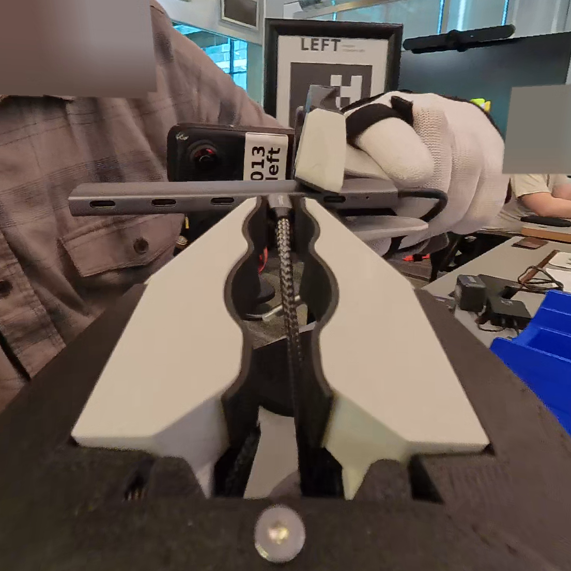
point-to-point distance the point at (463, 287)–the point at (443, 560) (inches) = 35.9
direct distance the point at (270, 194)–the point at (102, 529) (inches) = 4.7
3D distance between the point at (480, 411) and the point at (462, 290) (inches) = 35.1
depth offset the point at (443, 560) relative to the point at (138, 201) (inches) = -3.9
